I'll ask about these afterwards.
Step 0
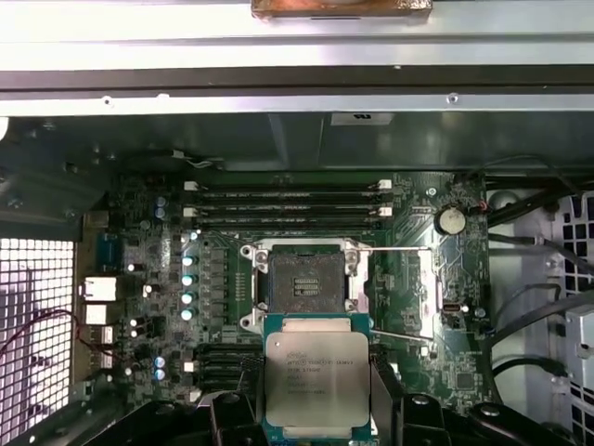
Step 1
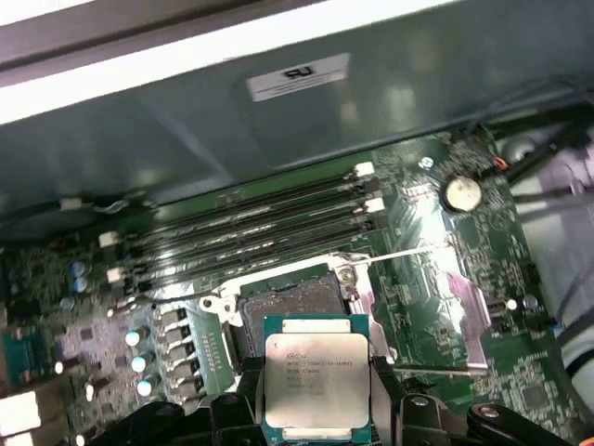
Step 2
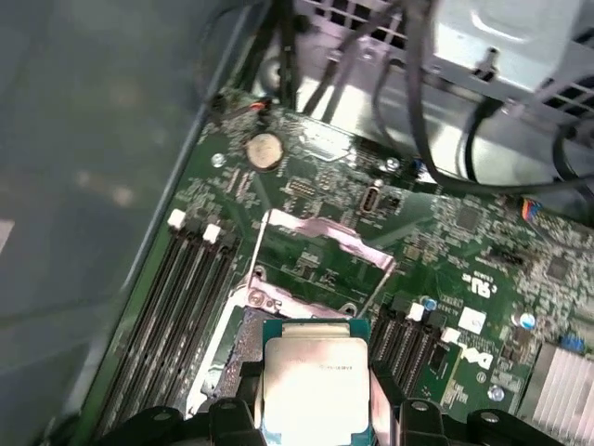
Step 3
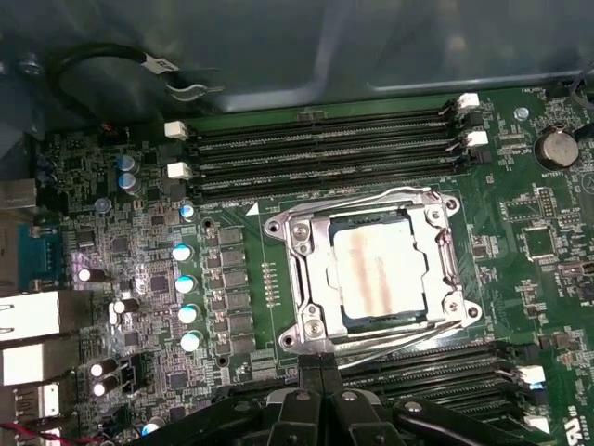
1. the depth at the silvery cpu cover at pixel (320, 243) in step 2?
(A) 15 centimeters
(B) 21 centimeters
(B) 21 centimeters
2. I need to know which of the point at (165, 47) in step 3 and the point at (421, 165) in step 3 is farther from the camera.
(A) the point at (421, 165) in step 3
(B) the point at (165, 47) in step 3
(A) the point at (421, 165) in step 3
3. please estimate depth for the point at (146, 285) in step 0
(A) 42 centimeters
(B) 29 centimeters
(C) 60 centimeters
(B) 29 centimeters
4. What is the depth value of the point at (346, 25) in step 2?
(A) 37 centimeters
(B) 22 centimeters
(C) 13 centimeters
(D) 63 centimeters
(B) 22 centimeters
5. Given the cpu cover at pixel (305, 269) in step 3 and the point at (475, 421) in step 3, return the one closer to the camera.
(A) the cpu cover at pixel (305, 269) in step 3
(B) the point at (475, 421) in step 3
(B) the point at (475, 421) in step 3
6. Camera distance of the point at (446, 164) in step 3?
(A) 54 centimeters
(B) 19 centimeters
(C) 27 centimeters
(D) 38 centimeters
(B) 19 centimeters
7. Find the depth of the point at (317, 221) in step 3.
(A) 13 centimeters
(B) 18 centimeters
(B) 18 centimeters
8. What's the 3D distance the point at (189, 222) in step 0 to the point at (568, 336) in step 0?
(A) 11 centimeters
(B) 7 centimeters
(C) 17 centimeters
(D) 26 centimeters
(D) 26 centimeters
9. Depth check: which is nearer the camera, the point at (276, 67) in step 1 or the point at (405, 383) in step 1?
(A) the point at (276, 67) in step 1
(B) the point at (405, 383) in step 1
(A) the point at (276, 67) in step 1
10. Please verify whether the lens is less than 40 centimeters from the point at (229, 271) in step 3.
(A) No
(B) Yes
(B) Yes
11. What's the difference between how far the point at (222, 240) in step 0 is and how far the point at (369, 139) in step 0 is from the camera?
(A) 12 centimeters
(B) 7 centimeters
(B) 7 centimeters
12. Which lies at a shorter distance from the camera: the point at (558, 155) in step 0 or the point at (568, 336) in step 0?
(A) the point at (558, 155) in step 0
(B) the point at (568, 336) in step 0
(B) the point at (568, 336) in step 0
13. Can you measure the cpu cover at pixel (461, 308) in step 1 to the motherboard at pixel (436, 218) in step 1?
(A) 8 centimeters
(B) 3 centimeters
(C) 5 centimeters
(C) 5 centimeters
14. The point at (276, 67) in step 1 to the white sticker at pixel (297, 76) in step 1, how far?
1 centimeter
